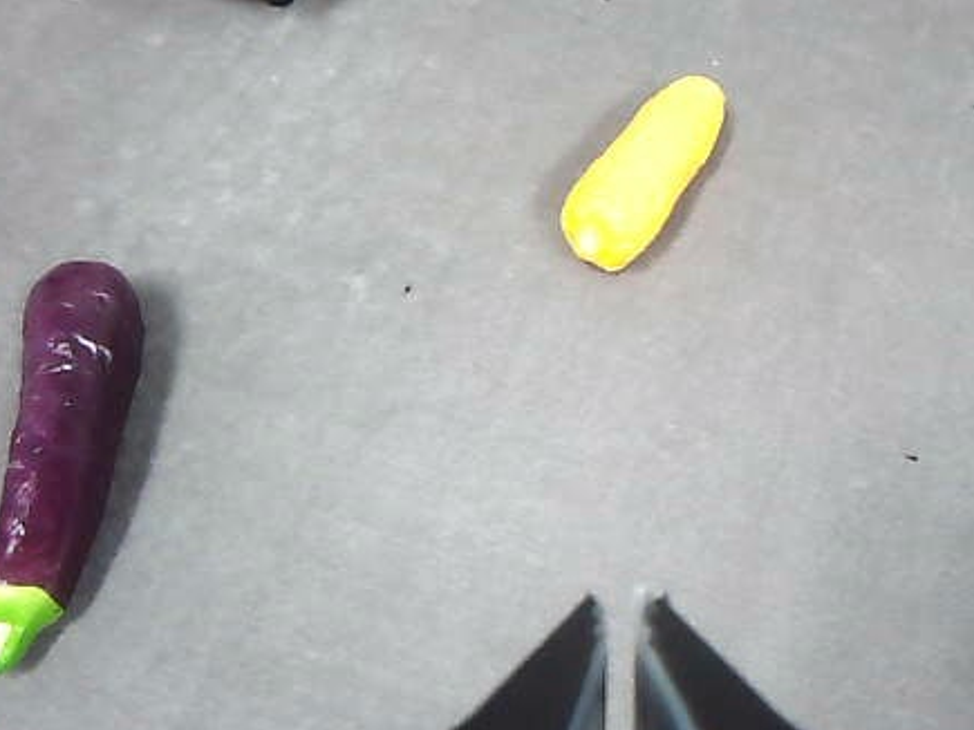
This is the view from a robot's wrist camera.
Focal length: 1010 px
Looking at the yellow fruit at pixel (643, 169), how wide is it, in centimetres?
around 4.3 cm

The eggplant at pixel (63, 448): how long, in centimetres?
around 15.2 cm

Where along the depth axis is the yellow fruit at pixel (643, 169), counting from the camera, in centimetres?
around 47.7 cm

